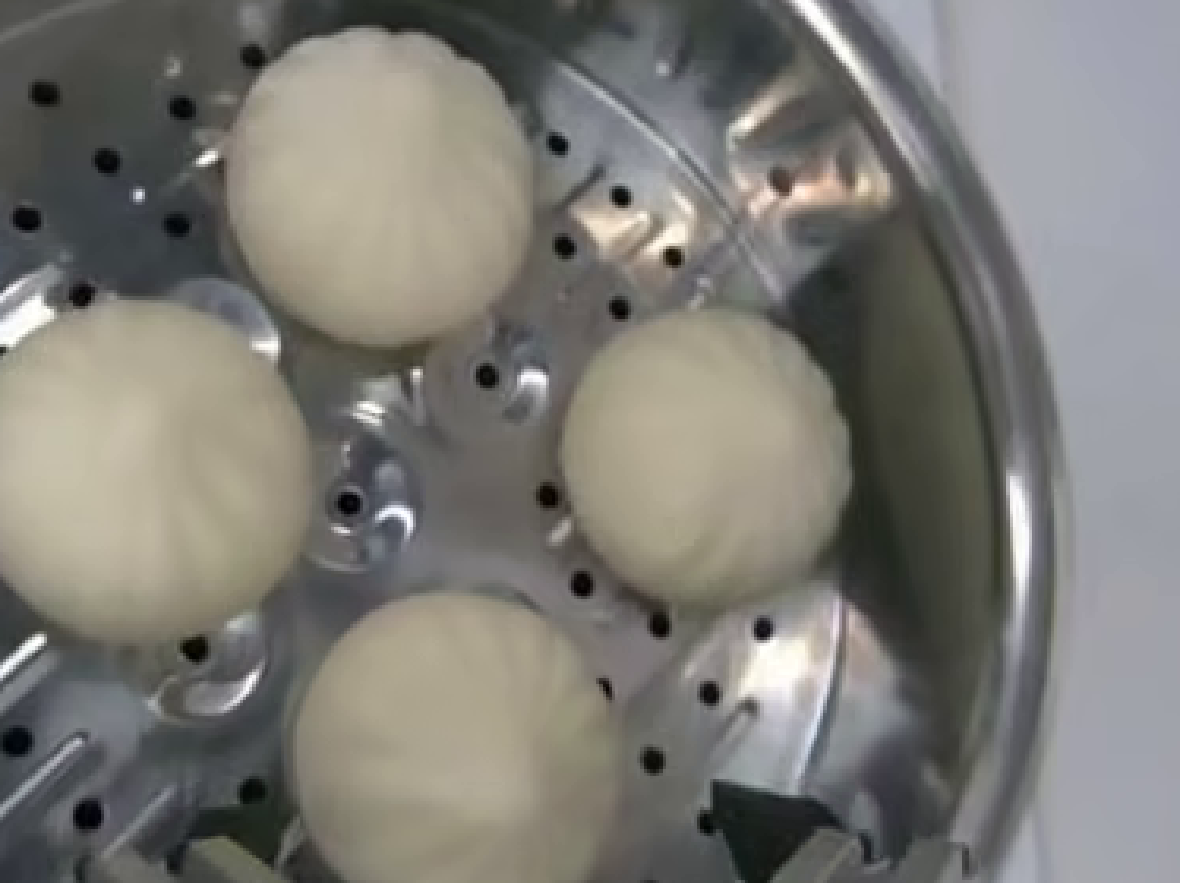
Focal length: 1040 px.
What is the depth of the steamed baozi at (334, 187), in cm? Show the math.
True size ≈ 7.2 cm
Endpoints: (225, 187), (534, 187)
Apparent size = 534 − 225 = 309 px
Distance = focal length × true size / apparent size = 1040 × 7.2 / 309 = 24.2 cm
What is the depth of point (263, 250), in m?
0.239
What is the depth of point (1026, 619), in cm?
21.8
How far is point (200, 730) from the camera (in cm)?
24.2
